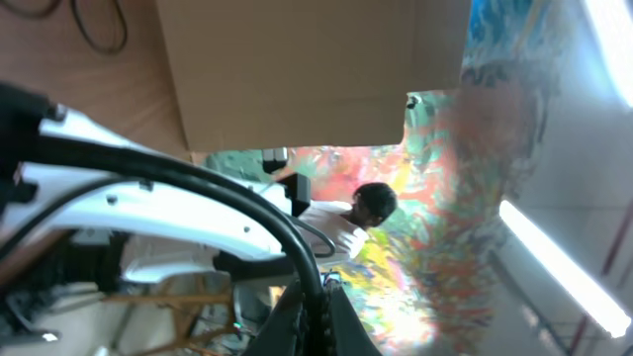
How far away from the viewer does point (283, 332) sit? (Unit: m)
0.06
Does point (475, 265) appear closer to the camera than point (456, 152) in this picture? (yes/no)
no
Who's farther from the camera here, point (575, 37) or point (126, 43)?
point (575, 37)
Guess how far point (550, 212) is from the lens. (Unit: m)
2.66
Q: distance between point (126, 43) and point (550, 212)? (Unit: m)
3.13
